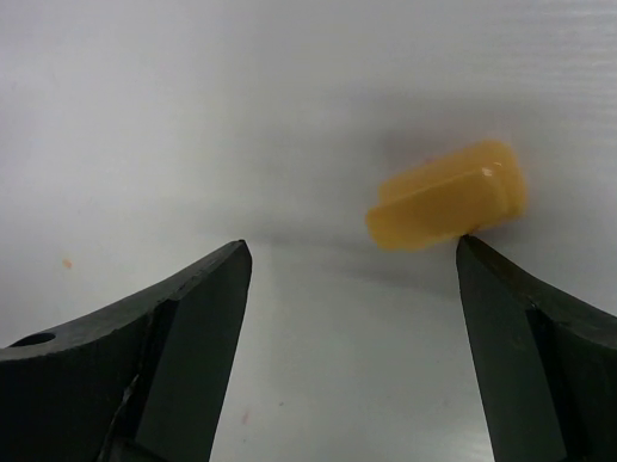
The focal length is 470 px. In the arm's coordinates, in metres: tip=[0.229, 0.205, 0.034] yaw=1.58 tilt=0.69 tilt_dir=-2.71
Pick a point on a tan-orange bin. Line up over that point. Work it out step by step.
Tan-orange bin: pixel (467, 191)
Where the gripper would land: (367, 236)
Gap right in the image ≈ 0.034 m
Gap up in the image ≈ 0.022 m
Image right, in the arm's axes = (cos(yaw), sin(yaw)) = (cos(1.58), sin(1.58)) = (-0.009, 1.000)
Image up, in the arm's axes = (-sin(yaw), cos(yaw)) = (-1.000, -0.009)
Move = gap right × image right + gap up × image up = 0.034 × (-0.009, 1.000) + 0.022 × (-1.000, -0.009) = (-0.022, 0.034) m
Target = tip + move = (0.229, 0.205) + (-0.022, 0.034) = (0.207, 0.239) m
Length of the move = √((-0.022)² + 0.034²) = 0.040 m
Already lined up (within 0.02 m)? 0.040 ≥ 0.02, so no
